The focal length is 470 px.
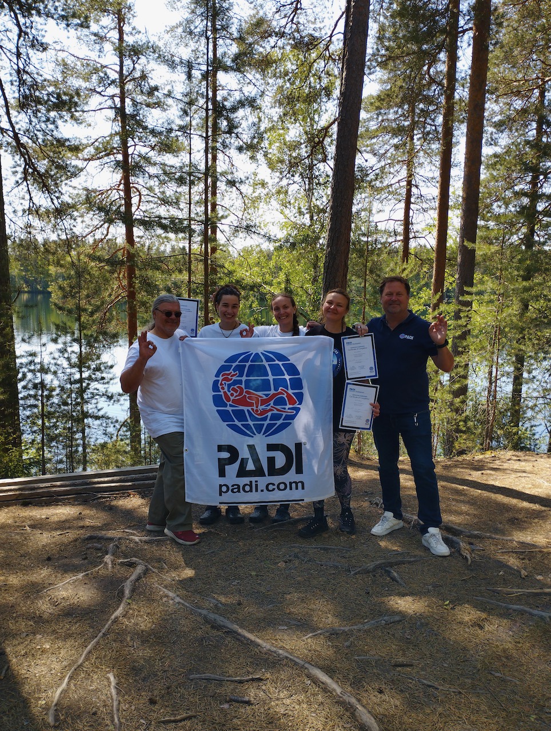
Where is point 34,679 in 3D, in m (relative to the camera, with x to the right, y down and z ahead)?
(-1.23, 1.60, 2.40)

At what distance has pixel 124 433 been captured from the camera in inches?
524

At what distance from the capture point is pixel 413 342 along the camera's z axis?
147 inches

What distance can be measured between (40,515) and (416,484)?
3.61 m

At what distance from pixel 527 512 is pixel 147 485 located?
4.14 meters

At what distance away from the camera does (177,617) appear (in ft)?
9.75

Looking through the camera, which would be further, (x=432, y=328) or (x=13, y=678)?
(x=432, y=328)

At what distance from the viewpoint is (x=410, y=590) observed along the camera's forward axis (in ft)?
10.8

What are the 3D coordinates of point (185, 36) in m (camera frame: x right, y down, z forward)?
(-2.07, -7.57, 10.86)

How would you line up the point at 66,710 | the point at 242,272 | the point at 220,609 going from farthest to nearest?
the point at 242,272
the point at 220,609
the point at 66,710

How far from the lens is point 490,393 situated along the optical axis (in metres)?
9.45

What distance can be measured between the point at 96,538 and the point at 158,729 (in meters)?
2.19

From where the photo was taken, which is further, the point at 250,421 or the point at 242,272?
the point at 242,272

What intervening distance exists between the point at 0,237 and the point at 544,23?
37.8 feet

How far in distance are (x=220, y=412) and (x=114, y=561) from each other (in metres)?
1.43

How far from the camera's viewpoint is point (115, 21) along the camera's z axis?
12164 mm

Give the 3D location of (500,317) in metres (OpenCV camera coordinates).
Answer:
(4.35, -0.92, 9.12)

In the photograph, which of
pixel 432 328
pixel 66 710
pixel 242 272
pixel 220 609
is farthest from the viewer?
pixel 242 272

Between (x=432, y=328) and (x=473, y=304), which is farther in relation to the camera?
(x=473, y=304)

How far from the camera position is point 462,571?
357cm

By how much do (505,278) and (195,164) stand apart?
755cm

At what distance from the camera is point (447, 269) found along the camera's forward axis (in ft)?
57.6

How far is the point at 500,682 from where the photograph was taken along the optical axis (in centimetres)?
243
